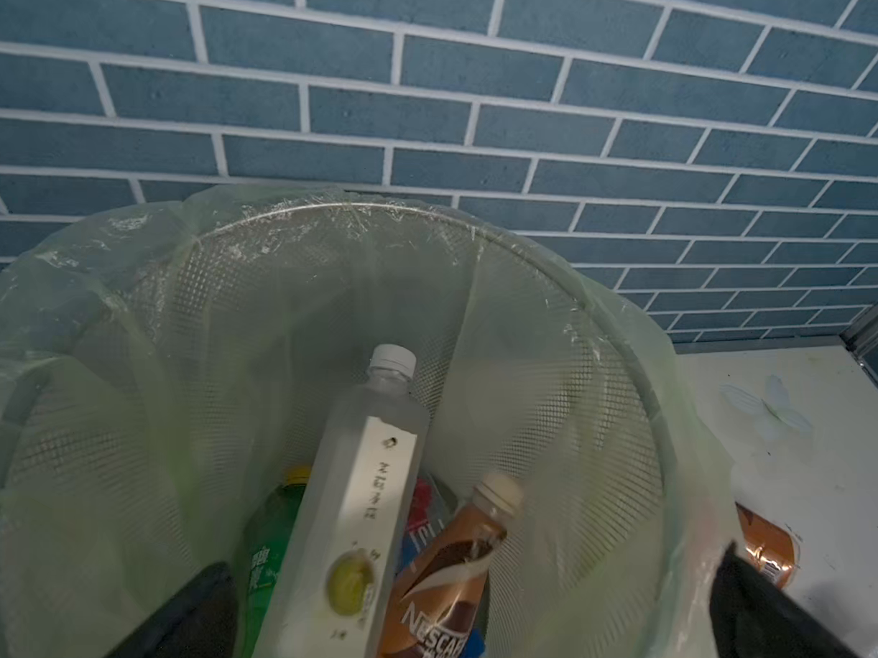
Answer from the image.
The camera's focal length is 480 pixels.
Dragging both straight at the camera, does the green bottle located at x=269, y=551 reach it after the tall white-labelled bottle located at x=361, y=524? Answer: yes
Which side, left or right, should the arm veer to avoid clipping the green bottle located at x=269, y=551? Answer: right
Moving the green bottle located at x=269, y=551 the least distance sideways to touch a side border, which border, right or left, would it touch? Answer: left
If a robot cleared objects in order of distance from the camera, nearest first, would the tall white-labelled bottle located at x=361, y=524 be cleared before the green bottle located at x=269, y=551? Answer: yes
